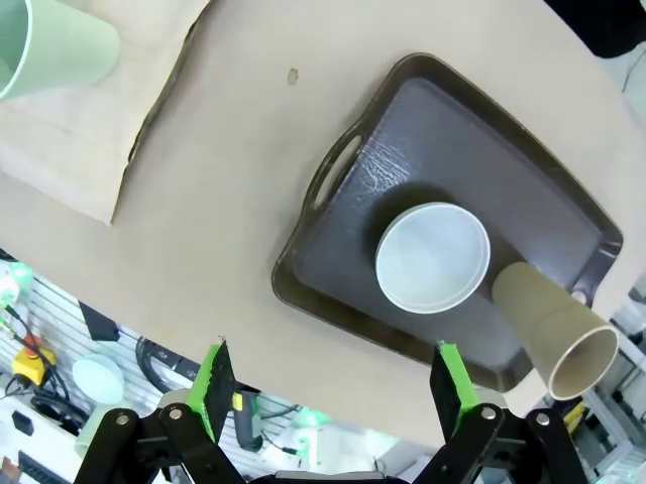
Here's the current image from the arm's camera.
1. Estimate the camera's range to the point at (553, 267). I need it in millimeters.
Maybe 412 mm.
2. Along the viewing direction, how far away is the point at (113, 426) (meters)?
Looks like 0.081 m.
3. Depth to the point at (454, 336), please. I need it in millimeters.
Roughly 443 mm.
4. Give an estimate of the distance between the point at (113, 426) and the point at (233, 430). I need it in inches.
27.0 in
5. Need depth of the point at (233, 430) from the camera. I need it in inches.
Around 26.5 in.
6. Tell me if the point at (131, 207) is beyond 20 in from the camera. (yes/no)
no
